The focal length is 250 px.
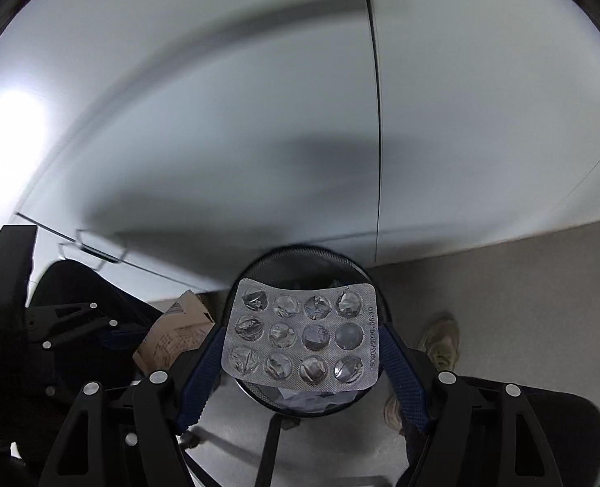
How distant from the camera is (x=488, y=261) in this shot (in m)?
0.515

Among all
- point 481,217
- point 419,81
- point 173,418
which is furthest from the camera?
point 481,217

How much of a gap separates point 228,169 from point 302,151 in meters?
0.063

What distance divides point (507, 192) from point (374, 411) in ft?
1.777

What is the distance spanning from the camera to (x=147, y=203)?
0.223 m

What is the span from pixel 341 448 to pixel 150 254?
2.029 feet

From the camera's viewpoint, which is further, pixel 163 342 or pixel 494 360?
pixel 494 360

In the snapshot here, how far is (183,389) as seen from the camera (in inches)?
2.50

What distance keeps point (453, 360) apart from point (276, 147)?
565mm

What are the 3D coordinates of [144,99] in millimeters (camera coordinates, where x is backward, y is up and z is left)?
(-112, 89, 92)

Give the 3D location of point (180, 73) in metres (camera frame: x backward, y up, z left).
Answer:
(-0.104, 0.095, 0.065)

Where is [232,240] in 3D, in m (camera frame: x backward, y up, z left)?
(-0.346, 0.006, 0.094)

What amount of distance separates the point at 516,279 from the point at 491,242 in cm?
12.5

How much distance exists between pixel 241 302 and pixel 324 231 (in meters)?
0.238

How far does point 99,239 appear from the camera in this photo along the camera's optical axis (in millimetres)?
264

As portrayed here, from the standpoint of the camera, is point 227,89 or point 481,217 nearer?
point 227,89

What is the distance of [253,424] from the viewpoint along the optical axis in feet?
1.808

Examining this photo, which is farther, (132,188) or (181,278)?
(181,278)

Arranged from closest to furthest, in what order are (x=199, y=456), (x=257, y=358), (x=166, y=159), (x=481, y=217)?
(x=257, y=358) → (x=166, y=159) → (x=481, y=217) → (x=199, y=456)

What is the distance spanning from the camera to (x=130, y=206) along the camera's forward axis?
22.1 centimetres

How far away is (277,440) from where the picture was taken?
0.471 meters

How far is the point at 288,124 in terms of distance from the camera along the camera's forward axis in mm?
162

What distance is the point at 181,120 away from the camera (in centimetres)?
13.8
